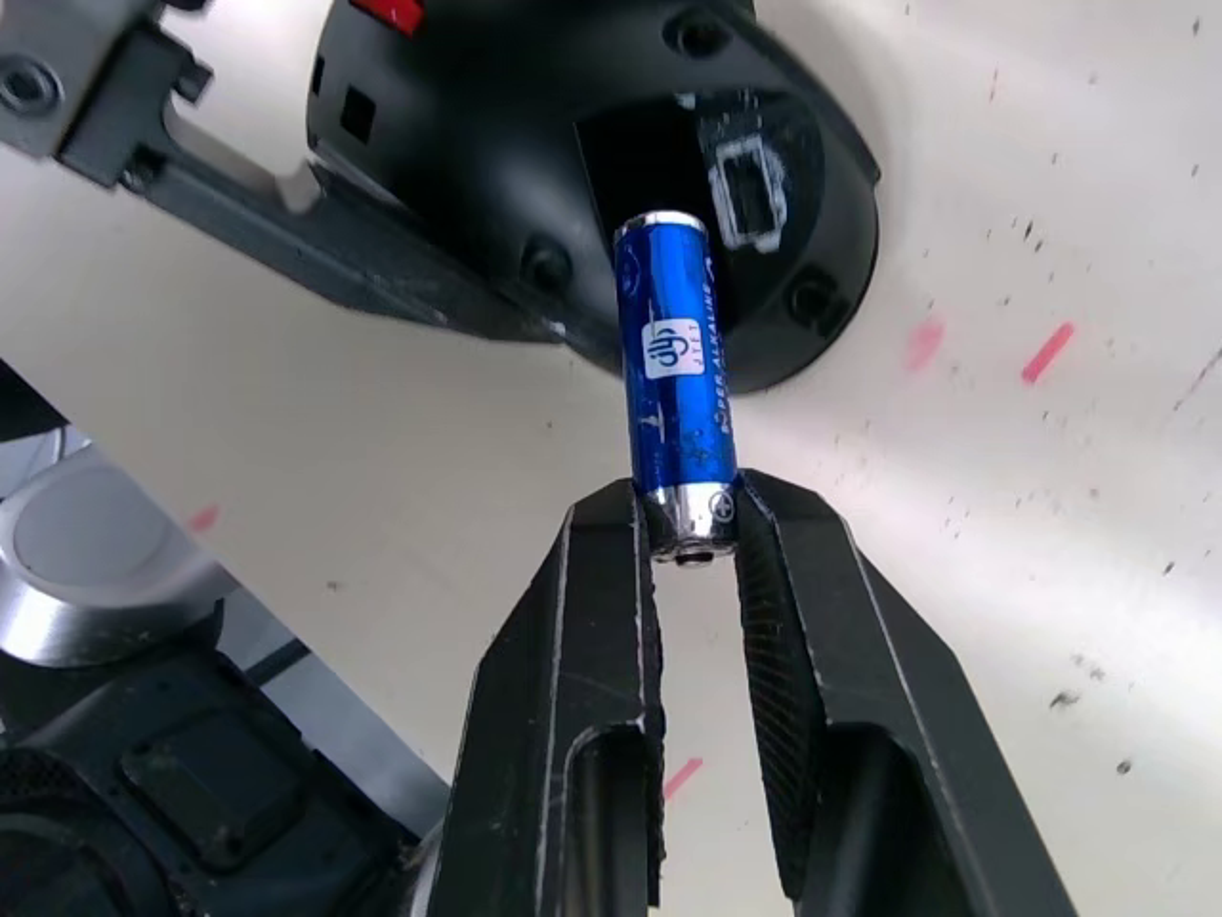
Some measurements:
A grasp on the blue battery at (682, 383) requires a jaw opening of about 13 mm.
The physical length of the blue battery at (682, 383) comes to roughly 47 mm.
